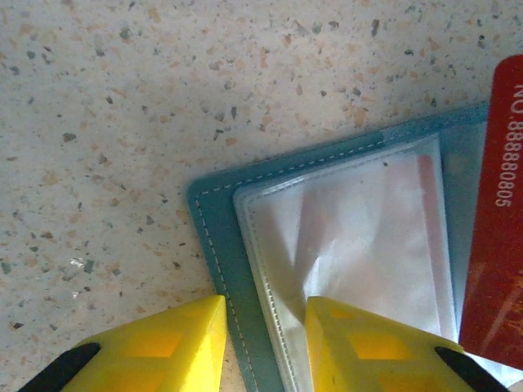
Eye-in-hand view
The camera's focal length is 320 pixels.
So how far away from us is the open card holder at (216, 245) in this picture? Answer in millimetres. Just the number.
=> 92
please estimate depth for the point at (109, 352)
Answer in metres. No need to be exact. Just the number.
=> 0.06
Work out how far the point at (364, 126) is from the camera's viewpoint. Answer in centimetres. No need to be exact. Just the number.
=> 9
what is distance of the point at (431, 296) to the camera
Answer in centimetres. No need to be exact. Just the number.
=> 11
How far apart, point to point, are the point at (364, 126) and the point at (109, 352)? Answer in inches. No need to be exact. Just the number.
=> 3
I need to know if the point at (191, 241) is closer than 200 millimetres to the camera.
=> Yes
